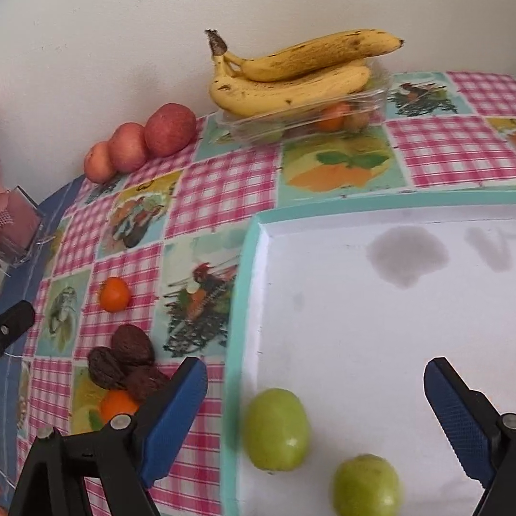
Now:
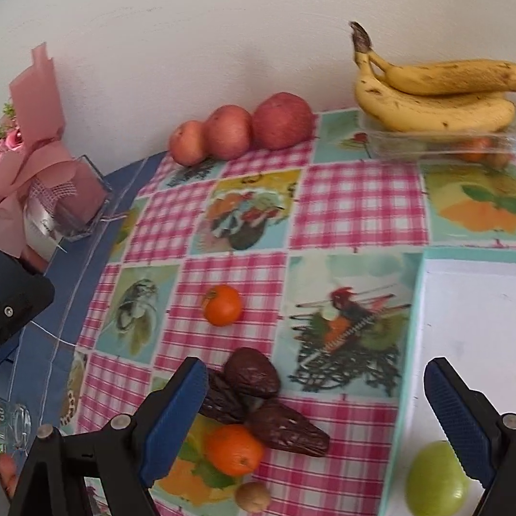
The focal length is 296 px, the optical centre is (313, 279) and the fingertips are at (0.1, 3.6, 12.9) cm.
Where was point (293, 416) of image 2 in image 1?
[157, 377]
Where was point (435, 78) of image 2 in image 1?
[284, 62]
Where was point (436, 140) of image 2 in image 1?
[286, 117]
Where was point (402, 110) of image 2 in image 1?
[247, 98]
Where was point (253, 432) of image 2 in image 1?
[132, 395]
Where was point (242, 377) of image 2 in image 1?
[121, 349]
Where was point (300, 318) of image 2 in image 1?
[171, 295]
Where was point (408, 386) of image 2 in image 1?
[241, 340]
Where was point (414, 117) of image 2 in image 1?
[258, 101]
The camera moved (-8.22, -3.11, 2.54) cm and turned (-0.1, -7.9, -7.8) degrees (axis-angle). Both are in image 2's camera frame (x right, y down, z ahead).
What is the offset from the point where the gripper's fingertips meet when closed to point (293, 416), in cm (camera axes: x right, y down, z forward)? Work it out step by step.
Same point in image 1: (157, 377)
Lens distortion: too large to triangulate
Depth by eye: about 17.1 cm
Right of the camera: about -1.2 cm
Down from the camera: about 8.5 cm
From the fingertips = (right, down, depth) - fingertips = (-1.2, 8.5, 17.1) - (0.1, 3.6, 12.9) = (-1.3, 4.9, 4.2) cm
Between the fingers? no
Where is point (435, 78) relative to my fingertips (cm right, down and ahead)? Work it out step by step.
Same point in image 1: (284, 62)
Lens distortion: too large to triangulate
Depth by eye: about 21.6 cm
Right of the camera: about 11.6 cm
Down from the camera: about -19.1 cm
From the fingertips = (right, down, depth) - fingertips = (11.6, -19.1, 21.6) - (0.1, 3.6, 12.9) = (11.5, -22.7, 8.7) cm
Between the fingers? no
